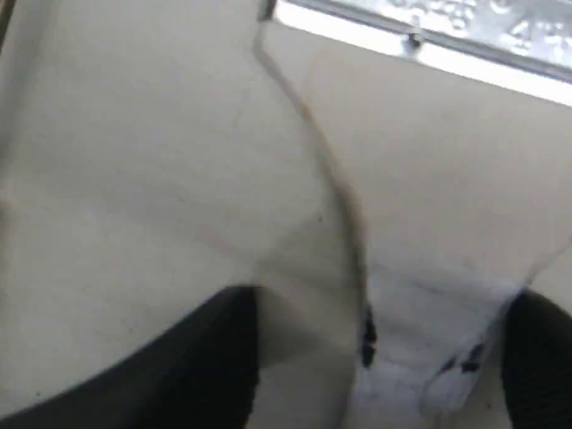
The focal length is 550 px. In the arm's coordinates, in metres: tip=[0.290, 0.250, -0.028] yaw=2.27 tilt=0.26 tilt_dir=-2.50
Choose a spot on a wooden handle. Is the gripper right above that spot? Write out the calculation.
Wooden handle: pixel (407, 347)
Going straight down, the gripper lands at: (379, 332)
Error right in the image ≈ 0.006 m
Error up in the image ≈ -0.001 m
Image right, in the arm's axes = (cos(yaw), sin(yaw)) = (cos(2.27), sin(2.27)) = (-0.644, 0.765)
Image up, in the arm's axes = (-sin(yaw), cos(yaw)) = (-0.765, -0.644)
Move = error right × image right + error up × image up = 0.006 × (-0.644, 0.765) + (-0.001) × (-0.765, -0.644) = (-0.003, 0.005) m
New position = tip + move = (0.290, 0.250) + (-0.003, 0.005) = (0.287, 0.255) m
Length of the move = √((-0.003)² + 0.005²) = 0.006 m
Lined up (within 0.02 m)? 0.006 < 0.02, so yes
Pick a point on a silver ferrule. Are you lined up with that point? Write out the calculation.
Silver ferrule: pixel (531, 67)
Going straight down, the gripper lands at: (379, 332)
Error right in the image ≈ 0.029 m
Error up in the image ≈ 0.056 m
Image right, in the arm's axes = (cos(yaw), sin(yaw)) = (cos(2.27), sin(2.27)) = (-0.644, 0.765)
Image up, in the arm's axes = (-sin(yaw), cos(yaw)) = (-0.765, -0.644)
Move = error right × image right + error up × image up = 0.029 × (-0.644, 0.765) + 0.056 × (-0.765, -0.644) = (-0.062, -0.014) m
New position = tip + move = (0.290, 0.250) + (-0.062, -0.014) = (0.228, 0.236) m
Length of the move = √((-0.062)² + (-0.014)²) = 0.064 m
Lined up (within 0.02 m)? 0.064 ≥ 0.02, so no
